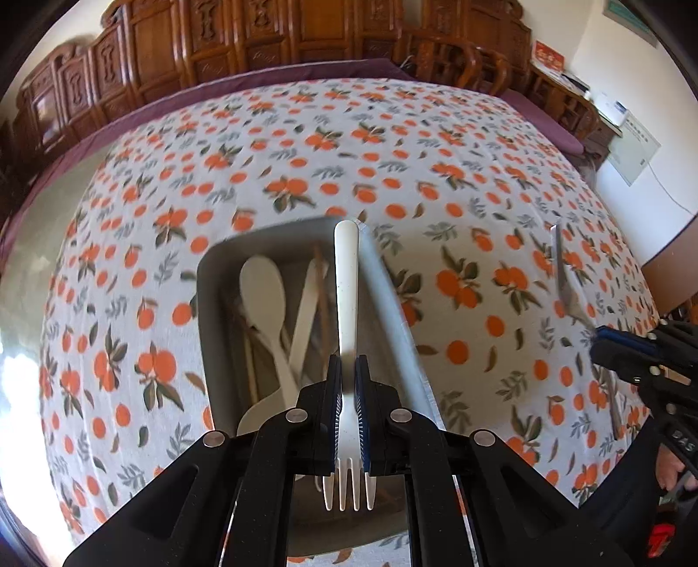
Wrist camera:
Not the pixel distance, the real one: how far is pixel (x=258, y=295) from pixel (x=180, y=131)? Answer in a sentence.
The estimated distance from pixel (x=180, y=131) to pixel (x=258, y=295) is 0.393 m.
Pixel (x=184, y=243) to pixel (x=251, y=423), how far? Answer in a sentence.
The distance of pixel (x=184, y=243) from pixel (x=251, y=423) is about 0.191 m.
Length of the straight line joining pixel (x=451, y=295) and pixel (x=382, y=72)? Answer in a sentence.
The distance from pixel (x=451, y=295) to pixel (x=382, y=72) is 0.977 m.
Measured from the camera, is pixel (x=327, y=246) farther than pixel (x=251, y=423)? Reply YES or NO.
YES.
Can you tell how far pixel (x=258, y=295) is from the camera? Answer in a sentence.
From the viewpoint of this photo, pixel (x=258, y=295) is 0.190 m away.
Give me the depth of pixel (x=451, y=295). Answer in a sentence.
In camera coordinates, pixel (x=451, y=295) has a depth of 0.227 m.
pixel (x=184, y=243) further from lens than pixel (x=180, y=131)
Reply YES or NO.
NO.
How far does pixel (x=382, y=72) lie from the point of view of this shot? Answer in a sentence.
Pixel (x=382, y=72) has a depth from the camera of 0.733 m.
